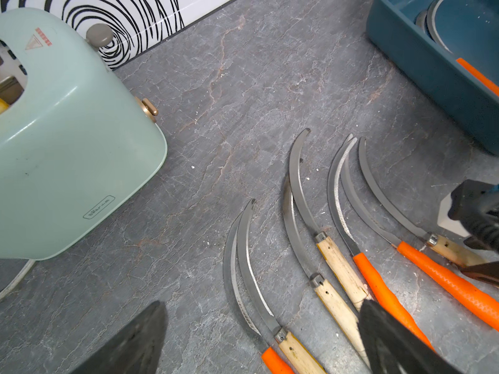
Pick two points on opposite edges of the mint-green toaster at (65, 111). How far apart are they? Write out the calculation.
Actual size: about 23.7 cm
Edges: (65, 23), (65, 249)
Apparent size = 249 - 23 = 226 px
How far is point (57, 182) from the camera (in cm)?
20.3
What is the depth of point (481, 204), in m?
0.185
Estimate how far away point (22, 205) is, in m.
0.195
